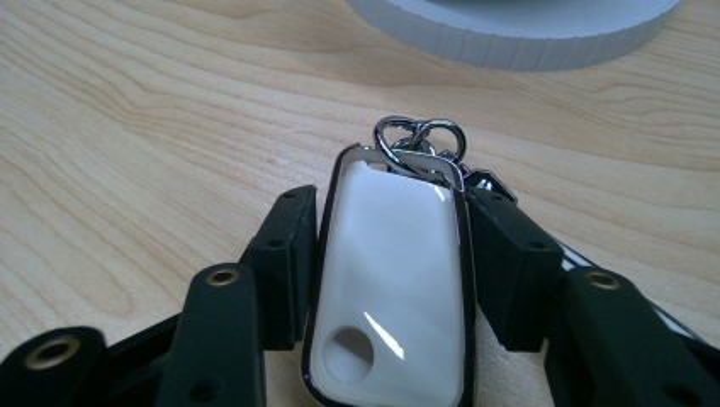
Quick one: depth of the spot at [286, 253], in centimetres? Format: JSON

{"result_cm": 6.9}

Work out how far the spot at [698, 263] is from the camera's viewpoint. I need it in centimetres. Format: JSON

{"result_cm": 10.8}

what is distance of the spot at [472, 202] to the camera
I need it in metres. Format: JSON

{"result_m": 0.089}

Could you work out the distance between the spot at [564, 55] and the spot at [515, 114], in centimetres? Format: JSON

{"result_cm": 3.3}

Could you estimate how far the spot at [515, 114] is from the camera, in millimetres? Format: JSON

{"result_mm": 138}

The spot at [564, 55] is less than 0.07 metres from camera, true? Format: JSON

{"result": false}

